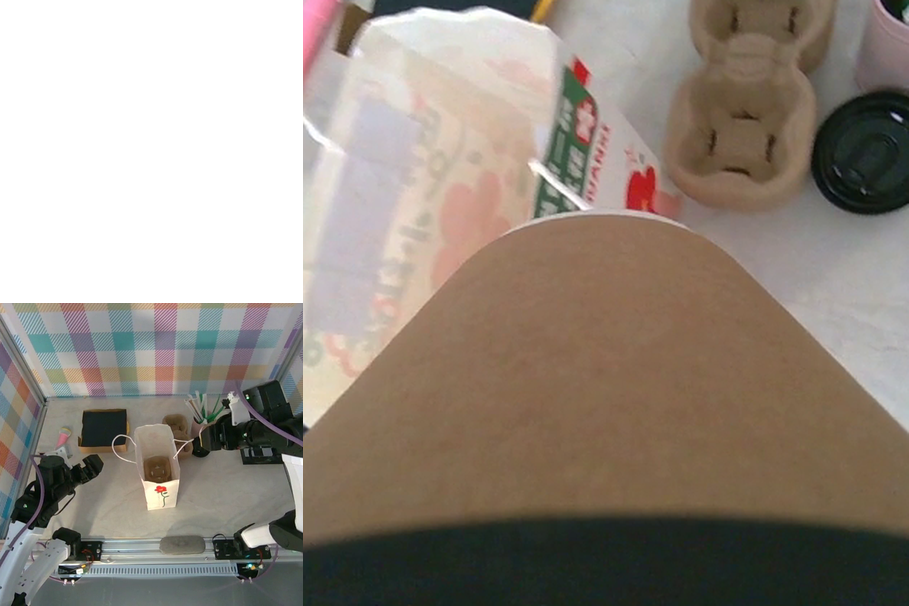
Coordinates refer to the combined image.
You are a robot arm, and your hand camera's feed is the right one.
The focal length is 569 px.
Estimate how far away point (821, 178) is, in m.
0.443
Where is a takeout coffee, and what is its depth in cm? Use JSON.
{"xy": [603, 391], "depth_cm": 6.0}
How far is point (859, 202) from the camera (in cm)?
43.0
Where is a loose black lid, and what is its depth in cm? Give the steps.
Location: (877, 149)
Edges: (850, 99), (903, 205)
Span in pixels = sqrt((903 - 850)^2 + (205 - 99)^2) = 119 px
True span ≈ 8.8 cm
Distance from the camera = focal length * true span / span in pixels = 569 * 8.8 / 119 = 42.1 cm
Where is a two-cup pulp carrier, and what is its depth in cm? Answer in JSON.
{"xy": [748, 74], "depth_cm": 42.2}
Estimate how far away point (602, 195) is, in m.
0.331
